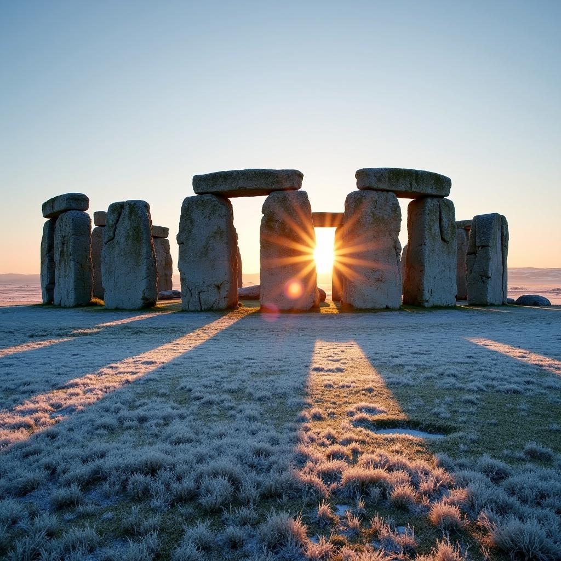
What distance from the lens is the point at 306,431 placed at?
355cm

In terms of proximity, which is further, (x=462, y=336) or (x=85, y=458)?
(x=462, y=336)

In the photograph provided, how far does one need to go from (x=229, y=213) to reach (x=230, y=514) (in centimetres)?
1256

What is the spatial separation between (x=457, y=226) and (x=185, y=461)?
19982 mm

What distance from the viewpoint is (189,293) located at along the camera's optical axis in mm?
14281

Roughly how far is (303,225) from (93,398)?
9961 millimetres

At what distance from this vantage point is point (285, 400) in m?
4.39

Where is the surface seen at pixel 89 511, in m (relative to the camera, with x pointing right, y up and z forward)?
(-1.06, -1.28, 2.38)

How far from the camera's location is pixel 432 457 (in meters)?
3.00

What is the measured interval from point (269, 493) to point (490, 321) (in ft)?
32.2

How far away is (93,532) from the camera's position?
2.14 metres

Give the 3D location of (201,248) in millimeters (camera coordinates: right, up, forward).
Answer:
(-2573, 1031, 14039)

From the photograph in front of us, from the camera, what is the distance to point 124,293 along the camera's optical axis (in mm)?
14648

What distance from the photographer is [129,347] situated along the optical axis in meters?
7.67

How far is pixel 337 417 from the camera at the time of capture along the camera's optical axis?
3930 millimetres

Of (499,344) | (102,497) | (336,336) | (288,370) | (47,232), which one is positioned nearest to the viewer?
(102,497)

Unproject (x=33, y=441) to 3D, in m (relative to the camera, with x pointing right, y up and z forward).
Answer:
(-1.91, -1.24, 3.30)

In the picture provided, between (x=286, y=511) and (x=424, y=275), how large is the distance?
13.0 m

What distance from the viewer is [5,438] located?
3.32 meters

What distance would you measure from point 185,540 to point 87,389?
3094 mm

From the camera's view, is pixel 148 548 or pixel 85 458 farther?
pixel 85 458

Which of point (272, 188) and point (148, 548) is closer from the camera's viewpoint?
point (148, 548)

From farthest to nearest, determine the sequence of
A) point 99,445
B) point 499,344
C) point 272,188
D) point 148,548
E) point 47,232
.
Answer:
point 47,232
point 272,188
point 499,344
point 99,445
point 148,548
